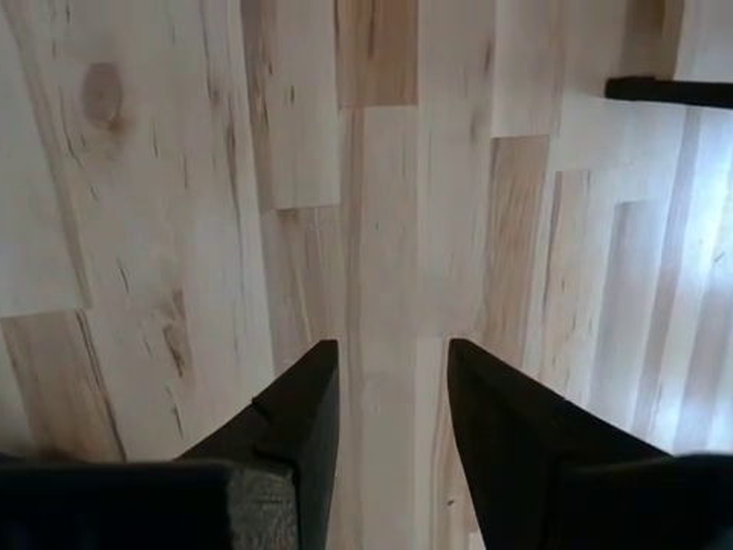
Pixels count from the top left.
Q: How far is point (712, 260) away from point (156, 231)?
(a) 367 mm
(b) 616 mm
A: a
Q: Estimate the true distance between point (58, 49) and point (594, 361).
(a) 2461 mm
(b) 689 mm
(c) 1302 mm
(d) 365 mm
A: d
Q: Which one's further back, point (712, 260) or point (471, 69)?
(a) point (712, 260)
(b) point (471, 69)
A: a
